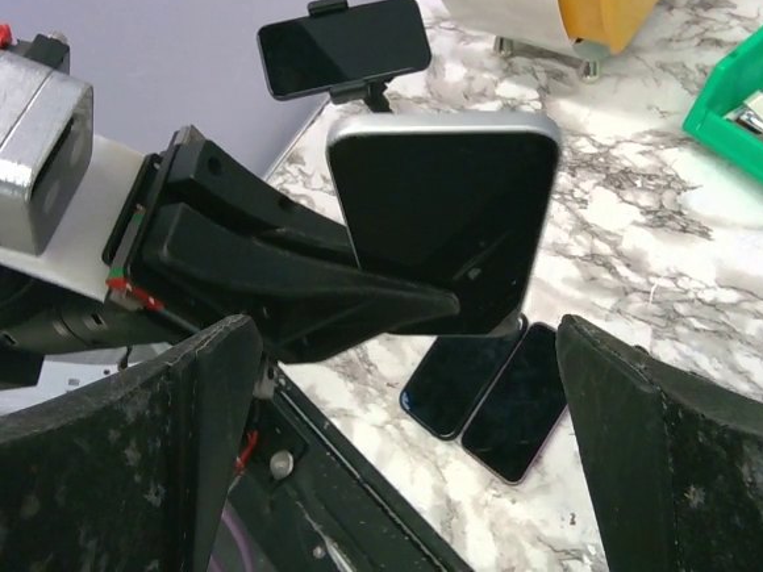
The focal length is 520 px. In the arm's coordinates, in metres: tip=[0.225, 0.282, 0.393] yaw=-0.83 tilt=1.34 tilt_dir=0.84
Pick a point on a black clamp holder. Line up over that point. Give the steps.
Black clamp holder: pixel (328, 3)
Spot straight below the gripper: (590, 449)
Error right in the image ≈ -0.138 m
Error up in the image ≈ 0.356 m
Image right, in the arm's axes = (cos(yaw), sin(yaw)) = (cos(-0.83), sin(-0.83)) = (0.675, -0.738)
Image up, in the arm's axes = (-sin(yaw), cos(yaw)) = (0.738, 0.675)
Move = error right * image right + error up * image up = -0.138 * (0.675, -0.738) + 0.356 * (0.738, 0.675) = (0.170, 0.342) m
New position = tip + move = (0.225, 0.282) + (0.170, 0.342) = (0.395, 0.624) m
Distance to move = sqrt(0.170^2 + 0.342^2) = 0.382 m
Lined up already (within 0.02 m)? 0.382 >= 0.02, so no
